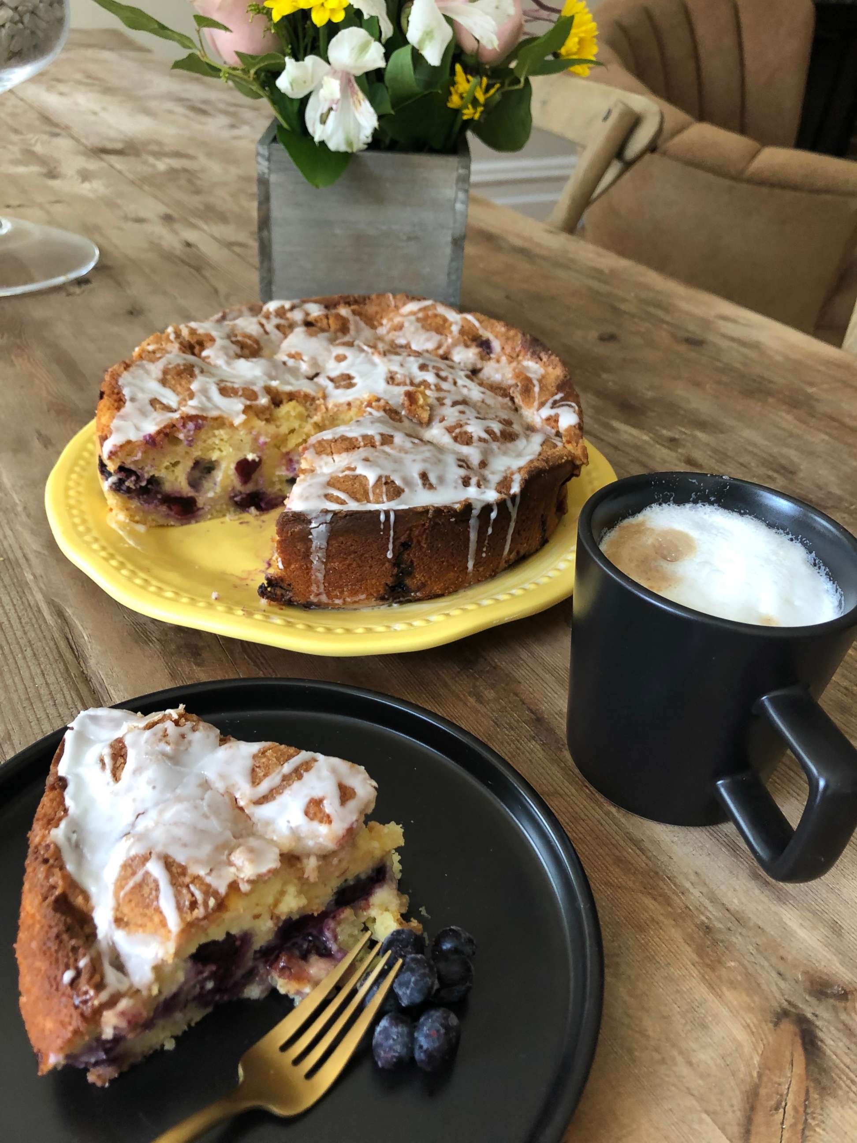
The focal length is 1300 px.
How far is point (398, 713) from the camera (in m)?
0.486
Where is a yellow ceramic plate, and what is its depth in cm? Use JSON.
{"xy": [241, 556], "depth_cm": 61.2}
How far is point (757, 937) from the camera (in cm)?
45.2
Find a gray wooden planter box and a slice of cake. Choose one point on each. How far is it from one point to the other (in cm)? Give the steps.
Gray wooden planter box: at (363, 224), depth ≈ 75.3 cm
Slice of cake: at (188, 883), depth ≈ 41.6 cm
Difference in the image plane ≈ 30.4 cm
Depth difference = 75.3 − 41.6 = 33.7 cm
Straight-line distance = √(difference in the image plane² + depth difference²) = √(30.4² + 33.7²) = 45.4 cm
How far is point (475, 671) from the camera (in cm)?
54.6
